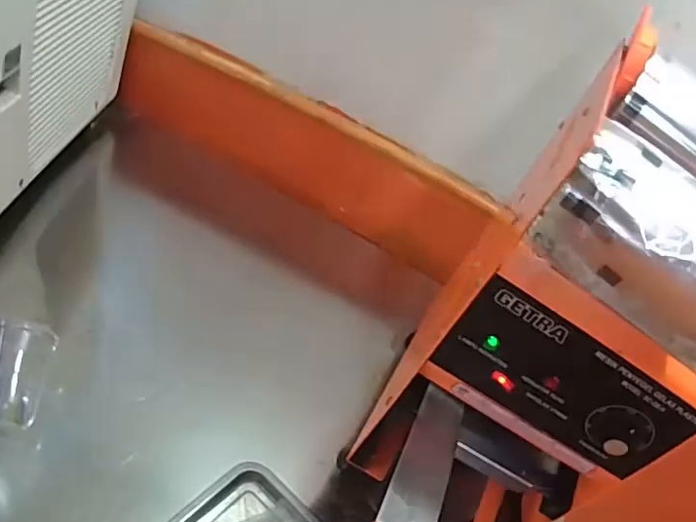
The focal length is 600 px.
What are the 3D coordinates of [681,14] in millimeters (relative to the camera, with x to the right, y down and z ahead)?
(352, -286, 547)

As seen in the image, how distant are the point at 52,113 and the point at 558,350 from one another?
2.119ft

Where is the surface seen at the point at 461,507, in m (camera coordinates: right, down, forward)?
(0.133, 0.294, 0.666)

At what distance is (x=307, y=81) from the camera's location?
79.1cm

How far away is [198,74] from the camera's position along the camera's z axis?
83.2 cm

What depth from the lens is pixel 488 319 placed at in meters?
0.415

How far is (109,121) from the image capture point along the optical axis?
2.972 ft

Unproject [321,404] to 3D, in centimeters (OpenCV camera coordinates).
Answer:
(-4.5, 22.9, 94.8)

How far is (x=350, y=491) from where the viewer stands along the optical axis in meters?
0.636

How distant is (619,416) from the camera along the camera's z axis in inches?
15.91

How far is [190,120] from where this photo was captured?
0.869 m

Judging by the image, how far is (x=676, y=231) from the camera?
29.1 cm

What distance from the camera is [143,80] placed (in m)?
0.858
